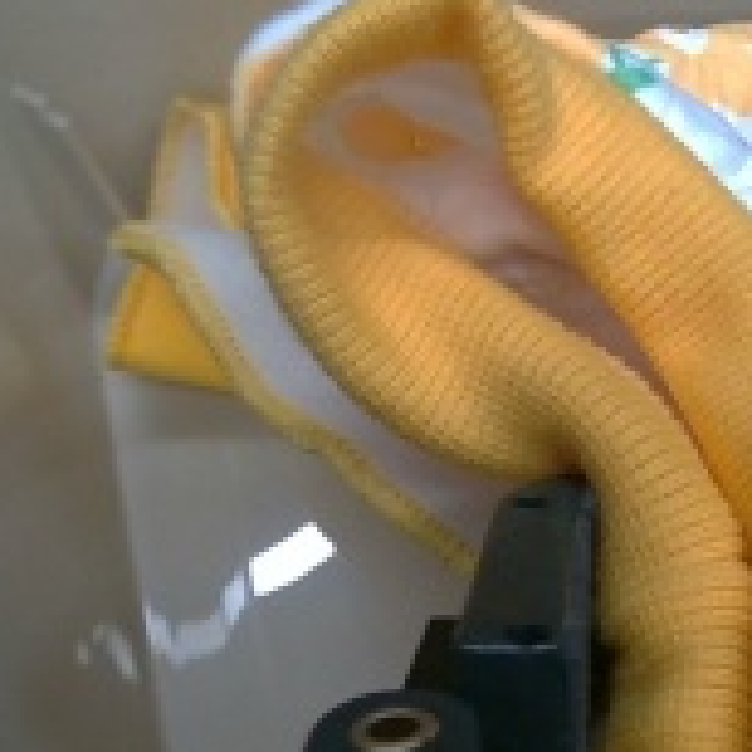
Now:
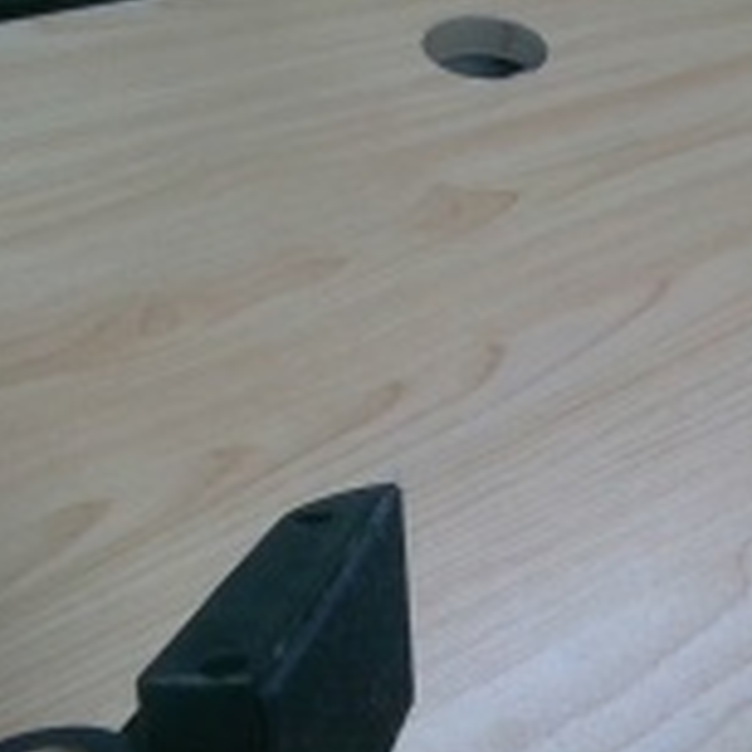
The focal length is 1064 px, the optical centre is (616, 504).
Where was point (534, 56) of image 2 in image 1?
out of view
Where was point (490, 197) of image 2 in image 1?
out of view
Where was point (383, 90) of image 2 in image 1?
out of view
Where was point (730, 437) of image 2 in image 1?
out of view
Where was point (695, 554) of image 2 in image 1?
out of view
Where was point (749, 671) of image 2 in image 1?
out of view
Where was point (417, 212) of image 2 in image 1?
out of view
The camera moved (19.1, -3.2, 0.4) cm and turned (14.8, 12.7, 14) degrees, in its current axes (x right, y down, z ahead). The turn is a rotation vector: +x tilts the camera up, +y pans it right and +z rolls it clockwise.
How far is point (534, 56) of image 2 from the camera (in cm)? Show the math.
Same point in image 1: out of view, so can't triangulate
Depth ≈ 43.5 cm
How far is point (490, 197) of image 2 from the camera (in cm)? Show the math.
Same point in image 1: out of view, so can't triangulate
Depth ≈ 36.0 cm
